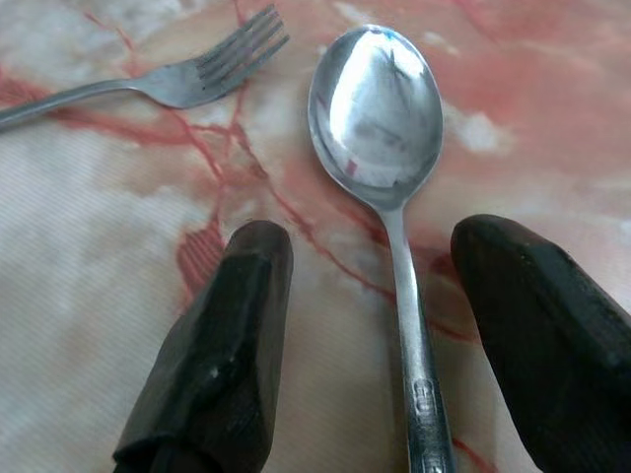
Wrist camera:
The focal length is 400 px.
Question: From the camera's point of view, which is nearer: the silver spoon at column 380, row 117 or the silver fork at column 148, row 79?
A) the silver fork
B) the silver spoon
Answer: B) the silver spoon

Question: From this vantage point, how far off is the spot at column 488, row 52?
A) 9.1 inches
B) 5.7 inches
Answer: B) 5.7 inches

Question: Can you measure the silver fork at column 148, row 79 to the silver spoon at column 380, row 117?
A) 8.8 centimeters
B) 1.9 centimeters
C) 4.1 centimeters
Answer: A) 8.8 centimeters

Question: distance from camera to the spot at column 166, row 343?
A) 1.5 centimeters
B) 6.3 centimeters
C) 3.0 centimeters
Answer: B) 6.3 centimeters

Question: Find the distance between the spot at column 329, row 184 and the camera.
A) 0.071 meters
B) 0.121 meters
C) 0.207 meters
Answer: B) 0.121 meters

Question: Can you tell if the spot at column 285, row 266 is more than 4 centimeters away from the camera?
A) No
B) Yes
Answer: B) Yes

